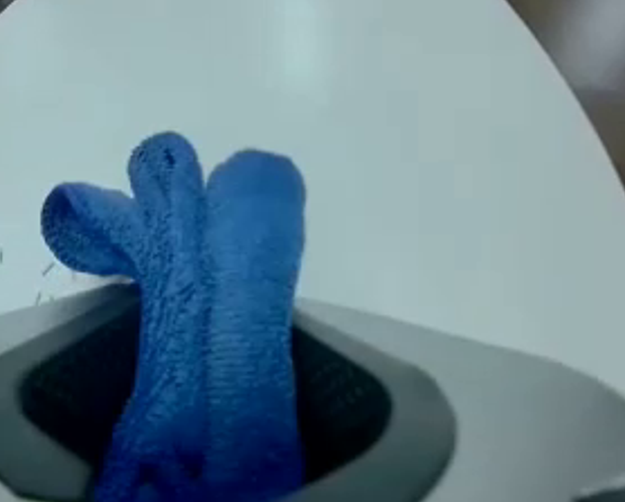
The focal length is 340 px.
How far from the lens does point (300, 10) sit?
25.9cm

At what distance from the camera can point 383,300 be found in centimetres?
17.2

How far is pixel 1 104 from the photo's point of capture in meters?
0.183

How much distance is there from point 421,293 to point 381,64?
0.550ft

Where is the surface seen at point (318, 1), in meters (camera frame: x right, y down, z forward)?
(0.019, -0.228, 0.266)

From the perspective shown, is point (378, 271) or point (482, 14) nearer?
point (378, 271)

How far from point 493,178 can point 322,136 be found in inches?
4.21

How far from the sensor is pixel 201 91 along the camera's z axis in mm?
209

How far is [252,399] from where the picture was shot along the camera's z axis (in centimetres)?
7.8

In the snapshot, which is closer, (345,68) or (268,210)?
(268,210)

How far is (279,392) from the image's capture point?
8.2 cm

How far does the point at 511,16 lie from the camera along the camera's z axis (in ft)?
0.930

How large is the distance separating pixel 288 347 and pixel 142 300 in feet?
0.129

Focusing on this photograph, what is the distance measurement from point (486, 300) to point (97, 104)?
0.886ft

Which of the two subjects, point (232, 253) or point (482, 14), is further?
point (482, 14)

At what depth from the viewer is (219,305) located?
8.2 cm

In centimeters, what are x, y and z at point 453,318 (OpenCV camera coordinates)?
(6.6, 3.4, 17.3)

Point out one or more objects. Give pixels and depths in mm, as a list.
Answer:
- cloth (198,325): 80 mm
